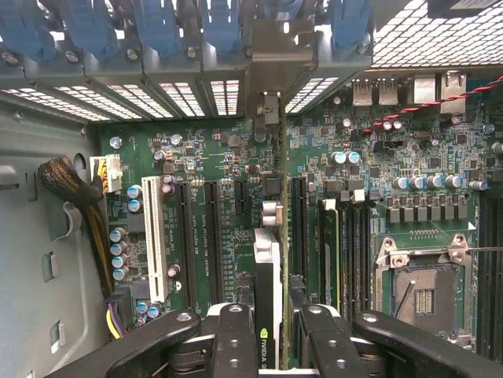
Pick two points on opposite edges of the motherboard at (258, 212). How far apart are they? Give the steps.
Actual span ≈ 28.4 cm
Edges: (107, 205), (490, 224)
Apparent span = √((490 − 107)² + (224 − 205)²) = 383 px
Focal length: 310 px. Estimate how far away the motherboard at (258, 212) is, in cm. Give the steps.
Depth = focal length × actual span ÷ apparent span = 310 × 28.4 ÷ 383 = 23.0 cm
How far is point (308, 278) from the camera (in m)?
0.23
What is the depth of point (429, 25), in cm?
12.8
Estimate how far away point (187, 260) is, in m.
0.22
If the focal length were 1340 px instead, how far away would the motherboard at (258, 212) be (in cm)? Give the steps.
Depth = focal length × actual span ÷ apparent span = 1340 × 28.4 ÷ 383 = 99.4 cm
